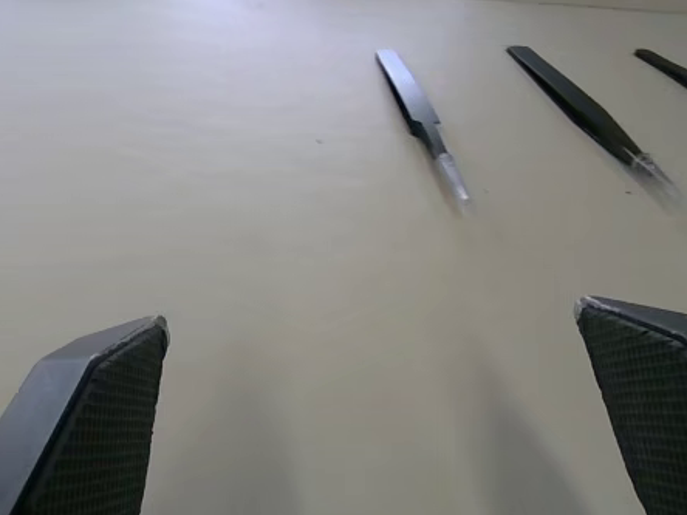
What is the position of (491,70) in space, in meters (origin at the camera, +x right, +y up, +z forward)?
(0.069, 0.087, 0.289)

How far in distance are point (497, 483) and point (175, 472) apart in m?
0.06

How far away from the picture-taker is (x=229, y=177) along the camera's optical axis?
18.9 centimetres

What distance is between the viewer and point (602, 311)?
9.8 centimetres

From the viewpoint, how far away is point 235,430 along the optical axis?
11.6 centimetres

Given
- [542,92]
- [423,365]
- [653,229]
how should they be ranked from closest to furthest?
1. [423,365]
2. [653,229]
3. [542,92]

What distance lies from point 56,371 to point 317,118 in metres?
0.17

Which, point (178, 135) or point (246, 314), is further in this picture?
point (178, 135)

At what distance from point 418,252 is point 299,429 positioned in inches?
2.73

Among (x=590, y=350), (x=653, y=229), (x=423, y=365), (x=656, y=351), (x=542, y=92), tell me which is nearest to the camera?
(x=656, y=351)

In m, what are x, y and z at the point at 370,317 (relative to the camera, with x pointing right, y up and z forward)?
(0.006, -0.015, 0.148)

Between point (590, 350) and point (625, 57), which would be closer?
point (590, 350)

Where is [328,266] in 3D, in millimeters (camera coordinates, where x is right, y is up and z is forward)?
(-4, -3, 162)

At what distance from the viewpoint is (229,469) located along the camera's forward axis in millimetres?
109

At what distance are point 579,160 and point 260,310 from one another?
143mm

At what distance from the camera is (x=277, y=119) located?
0.734 feet

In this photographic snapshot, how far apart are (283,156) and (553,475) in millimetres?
128

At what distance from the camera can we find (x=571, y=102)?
25.6 centimetres

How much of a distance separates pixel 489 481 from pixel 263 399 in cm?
4.7

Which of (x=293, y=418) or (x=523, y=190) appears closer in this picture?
(x=293, y=418)

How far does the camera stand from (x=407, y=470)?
117mm

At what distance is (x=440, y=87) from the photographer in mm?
265

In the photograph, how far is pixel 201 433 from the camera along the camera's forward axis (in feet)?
0.37
